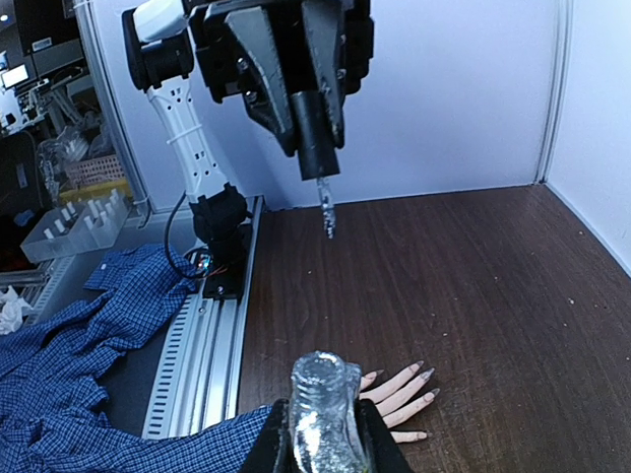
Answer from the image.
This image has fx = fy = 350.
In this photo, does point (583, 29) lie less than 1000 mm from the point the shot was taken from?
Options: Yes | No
Yes
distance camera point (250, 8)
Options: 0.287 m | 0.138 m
0.138 m
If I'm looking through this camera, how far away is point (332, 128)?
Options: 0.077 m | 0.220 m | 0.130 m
0.130 m
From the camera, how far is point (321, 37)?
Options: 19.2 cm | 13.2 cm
13.2 cm
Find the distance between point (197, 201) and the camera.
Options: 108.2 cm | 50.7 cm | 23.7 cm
50.7 cm
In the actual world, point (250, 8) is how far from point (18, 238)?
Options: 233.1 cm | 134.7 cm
134.7 cm
